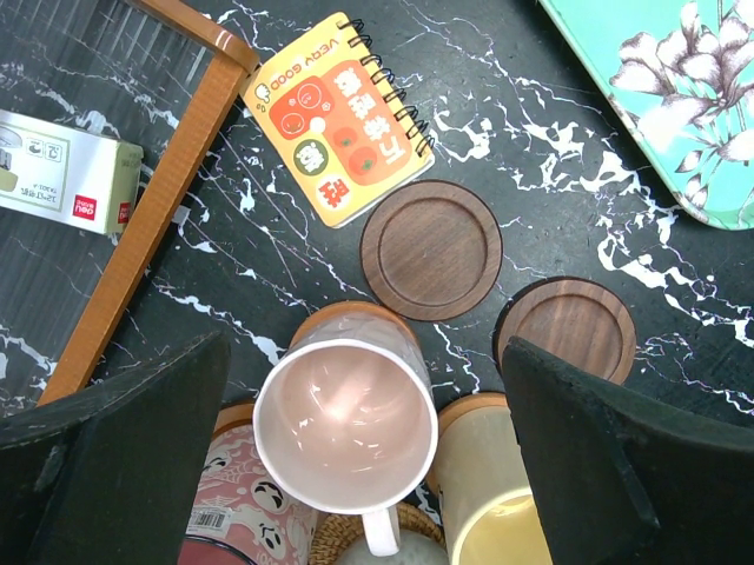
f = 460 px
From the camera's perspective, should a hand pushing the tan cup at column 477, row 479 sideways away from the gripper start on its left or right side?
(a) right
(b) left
(b)

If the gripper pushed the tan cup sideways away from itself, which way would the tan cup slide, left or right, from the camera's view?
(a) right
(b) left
(a)

